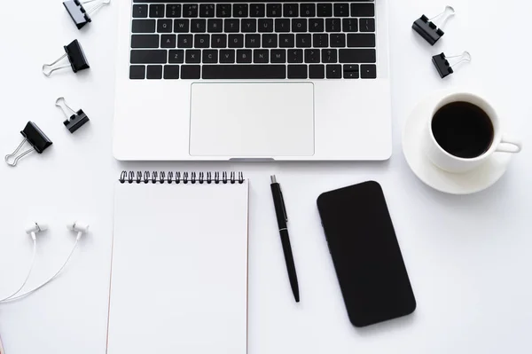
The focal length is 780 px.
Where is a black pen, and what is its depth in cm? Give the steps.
Location: (285, 234)
Opposite edges: (273, 176), (297, 302)
Apparent size = √((297 − 273)² + (302 − 176)²) = 128 px
True size ≈ 13.9 cm
Distance from the camera = focal length × true size / apparent size = 780 × 13.9 / 128 = 84.7 cm
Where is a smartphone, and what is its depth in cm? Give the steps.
Location: (365, 254)
Opposite edges: (346, 188), (387, 319)
Apparent size = √((387 − 346)² + (319 − 188)²) = 137 px
True size ≈ 14.8 cm
Distance from the camera = focal length × true size / apparent size = 780 × 14.8 / 137 = 84.3 cm
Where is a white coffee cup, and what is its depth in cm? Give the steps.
Location: (461, 161)
Opposite edges: (425, 146), (518, 140)
Apparent size = √((518 − 425)² + (146 − 140)²) = 93 px
True size ≈ 9.7 cm
Distance from the camera = focal length × true size / apparent size = 780 × 9.7 / 93 = 81.4 cm
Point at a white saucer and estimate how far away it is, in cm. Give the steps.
Location: (438, 174)
Opposite edges: (403, 129), (488, 187)
Apparent size = √((488 − 403)² + (187 − 129)²) = 103 px
True size ≈ 11.0 cm
Distance from the camera = focal length × true size / apparent size = 780 × 11.0 / 103 = 83.3 cm
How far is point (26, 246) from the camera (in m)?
0.857
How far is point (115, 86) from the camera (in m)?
0.868
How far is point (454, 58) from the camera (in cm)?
88.2
